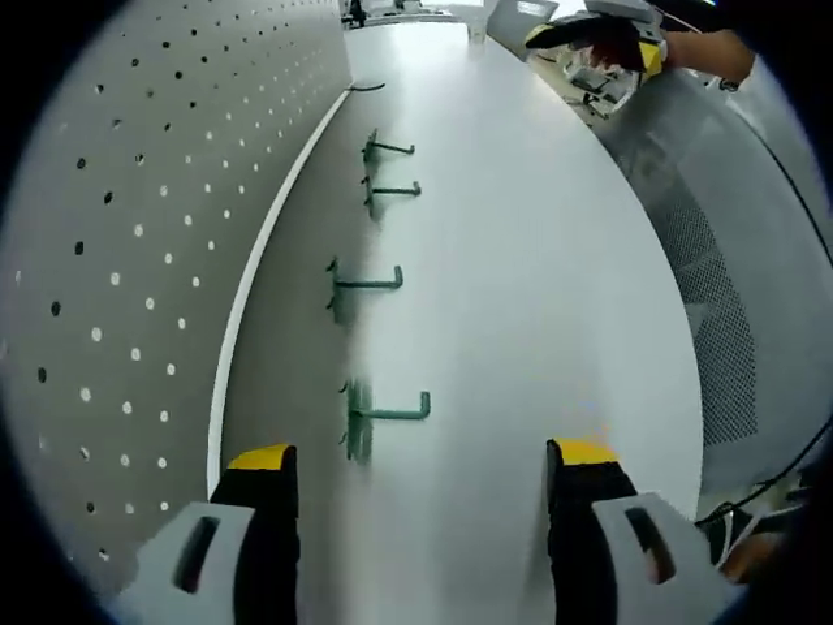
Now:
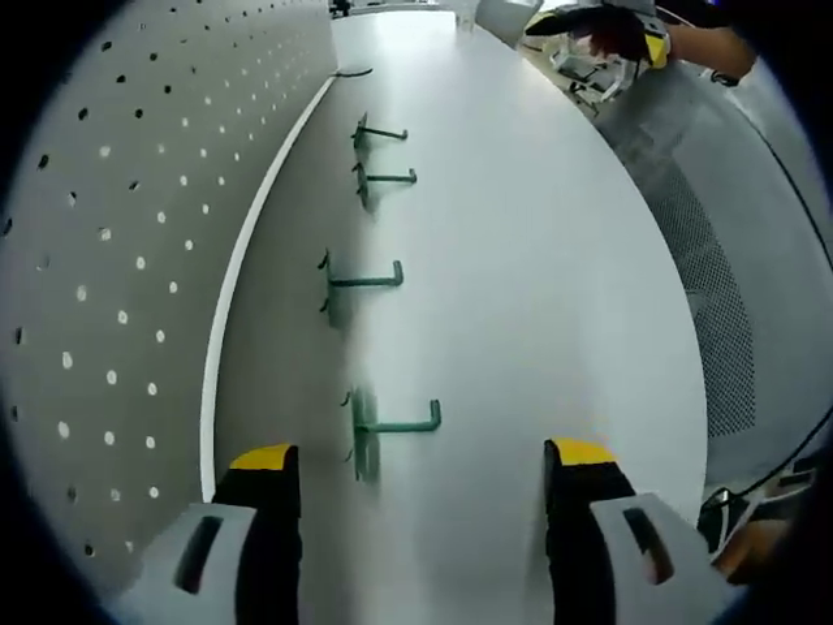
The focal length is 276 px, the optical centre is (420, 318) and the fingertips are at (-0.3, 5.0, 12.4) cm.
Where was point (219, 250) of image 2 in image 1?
[239, 251]
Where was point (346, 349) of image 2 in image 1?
[349, 344]
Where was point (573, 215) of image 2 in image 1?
[570, 225]
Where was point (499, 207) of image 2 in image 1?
[498, 217]
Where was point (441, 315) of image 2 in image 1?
[437, 316]
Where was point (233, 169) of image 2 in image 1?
[252, 179]
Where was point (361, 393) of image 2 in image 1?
[359, 384]
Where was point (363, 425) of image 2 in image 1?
[358, 410]
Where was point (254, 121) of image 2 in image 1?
[271, 135]
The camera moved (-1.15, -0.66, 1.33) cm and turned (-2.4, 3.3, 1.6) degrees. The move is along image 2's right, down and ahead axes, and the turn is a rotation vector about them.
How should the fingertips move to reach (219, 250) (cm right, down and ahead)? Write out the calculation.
In image 1: (239, 251)
Lens distortion: too large to triangulate
Depth by eye: about 13.5 cm
Right of the camera: about -12.6 cm
Down from the camera: about -4.3 cm
Offset = (right, down, depth) - fingertips = (-12.6, -4.3, 13.5) - (-0.3, 5.0, 12.4) = (-12.3, -9.3, 1.1) cm
Between the fingers? no
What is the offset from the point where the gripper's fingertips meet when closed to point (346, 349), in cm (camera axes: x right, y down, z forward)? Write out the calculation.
In image 1: (349, 344)
Lens distortion: small
With the camera's turn undone = (349, 344) rotated by (2.4, -3.3, -1.6) degrees = (333, 335)
Shift in y = 335 - 349 = -14 px
Pixels from centre = 335 - 318 = 17 px
Depth = (focal length * move down - pixels from centre * move ahead) / shift = (276 * (-0.66) - 17 * 1.33) / (-14) = (-182.16 - 22.61) / (-14) = -204.77 / (-14) = 14.6 cm
Right of the camera = (x - centre x) * depth / focal length = (346 - 420) * 14.6 / 276 = -3.9 cm
Down from the camera = (y - centre y) * depth / focal length = (349 - 318) * 14.6 / 276 = 1.6 cm
Offset = (right, down, depth) - fingertips = (-3.9, 1.6, 14.6) - (-0.3, 5.0, 12.4) = (-3.6, -3.4, 2.2) cm
Between the fingers? no
